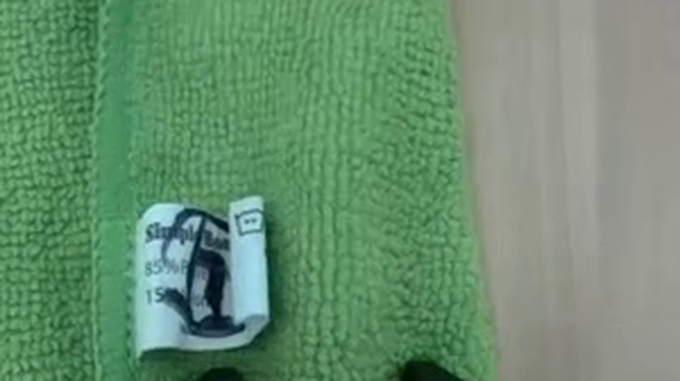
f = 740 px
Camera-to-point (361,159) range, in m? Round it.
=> 0.11
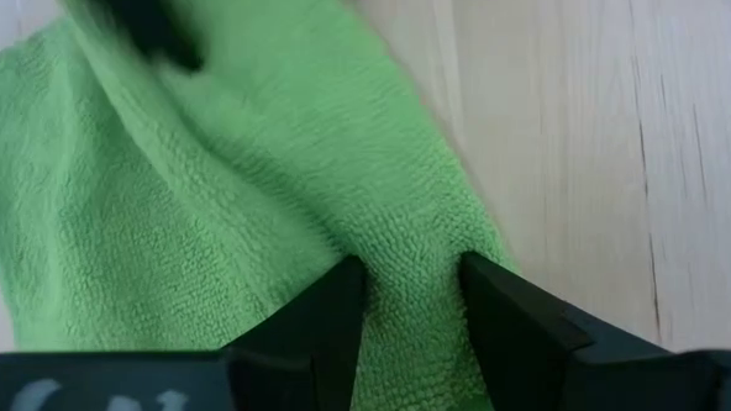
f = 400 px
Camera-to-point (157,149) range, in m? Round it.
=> 0.11
